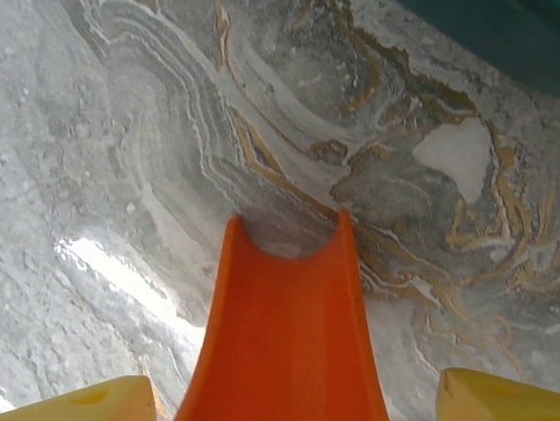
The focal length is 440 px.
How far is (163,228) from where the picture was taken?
12.2 centimetres

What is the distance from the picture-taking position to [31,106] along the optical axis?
119mm

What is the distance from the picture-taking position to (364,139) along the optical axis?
114mm

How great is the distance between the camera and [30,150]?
0.398ft

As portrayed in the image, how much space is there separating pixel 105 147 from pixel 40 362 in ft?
0.228

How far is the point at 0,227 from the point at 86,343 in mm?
42

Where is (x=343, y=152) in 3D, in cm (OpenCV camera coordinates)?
(1.7, -1.5, 11.5)

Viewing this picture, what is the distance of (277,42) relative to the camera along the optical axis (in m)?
0.112

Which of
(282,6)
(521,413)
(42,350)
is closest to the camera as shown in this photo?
(521,413)

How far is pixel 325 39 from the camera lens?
0.363 feet

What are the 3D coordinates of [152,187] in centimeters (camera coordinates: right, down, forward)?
(-3.5, -0.6, 12.0)

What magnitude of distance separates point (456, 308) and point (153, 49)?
0.352 feet

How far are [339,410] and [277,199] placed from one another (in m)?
0.062

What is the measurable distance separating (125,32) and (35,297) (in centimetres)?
8.0

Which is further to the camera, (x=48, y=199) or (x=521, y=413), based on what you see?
(x=48, y=199)

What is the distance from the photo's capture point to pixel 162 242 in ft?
0.403

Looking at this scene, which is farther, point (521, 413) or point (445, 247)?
point (445, 247)

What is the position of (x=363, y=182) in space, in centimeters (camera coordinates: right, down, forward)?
(2.2, -0.7, 11.6)

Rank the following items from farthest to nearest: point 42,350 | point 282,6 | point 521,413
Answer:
point 42,350 → point 282,6 → point 521,413

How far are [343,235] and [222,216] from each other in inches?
1.32

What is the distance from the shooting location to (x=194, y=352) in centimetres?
12.8

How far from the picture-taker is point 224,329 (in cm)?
8.4
